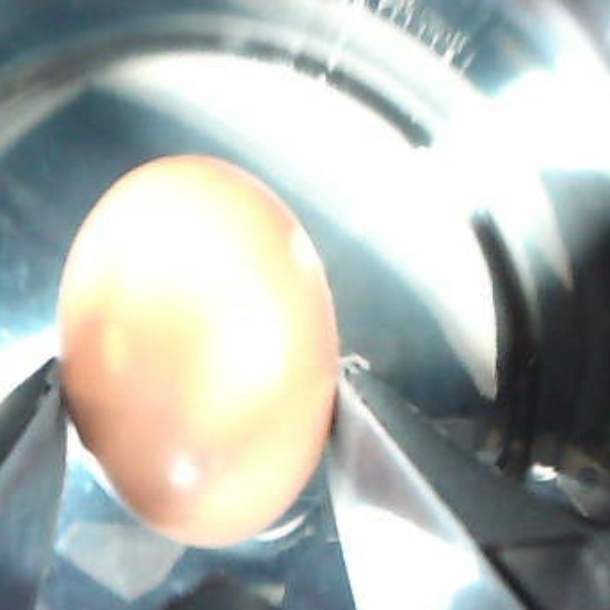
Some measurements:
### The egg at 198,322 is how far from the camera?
110 mm

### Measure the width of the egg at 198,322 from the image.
42 mm

